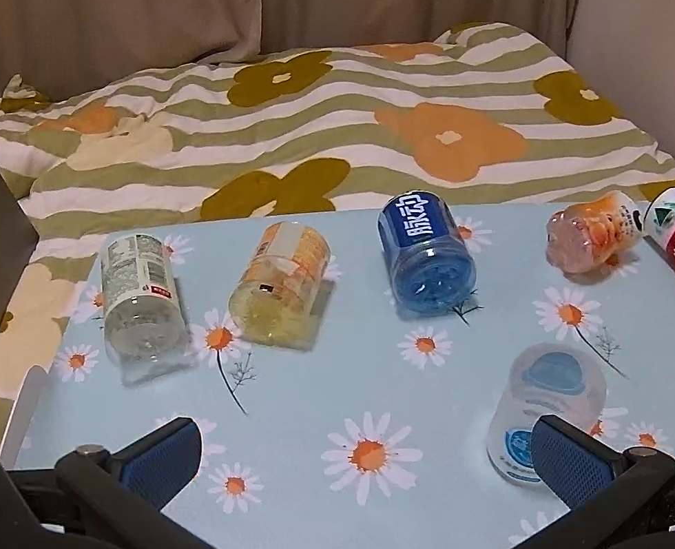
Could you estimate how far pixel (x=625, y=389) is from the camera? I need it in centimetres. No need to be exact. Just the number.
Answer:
33
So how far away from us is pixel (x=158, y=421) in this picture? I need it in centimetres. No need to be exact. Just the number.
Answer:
34
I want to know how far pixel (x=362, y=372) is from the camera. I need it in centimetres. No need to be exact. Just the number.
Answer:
37
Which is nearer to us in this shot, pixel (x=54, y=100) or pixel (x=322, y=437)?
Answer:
pixel (x=322, y=437)
